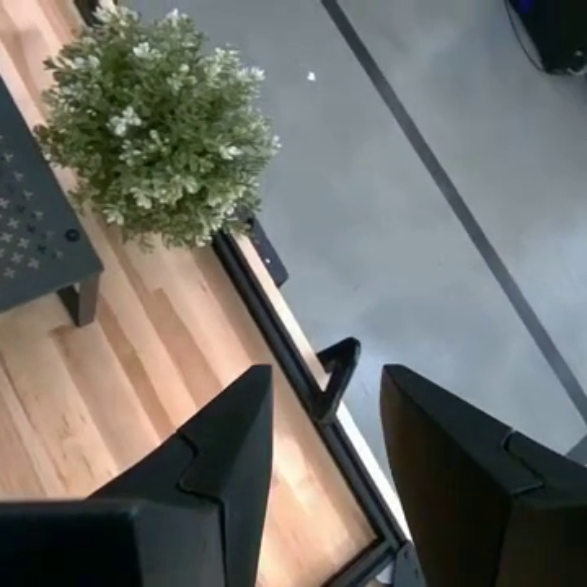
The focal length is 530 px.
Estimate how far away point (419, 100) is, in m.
2.071
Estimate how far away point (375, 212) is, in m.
1.796
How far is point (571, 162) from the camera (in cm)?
228.2
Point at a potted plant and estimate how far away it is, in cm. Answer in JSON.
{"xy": [155, 129], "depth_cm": 39.0}
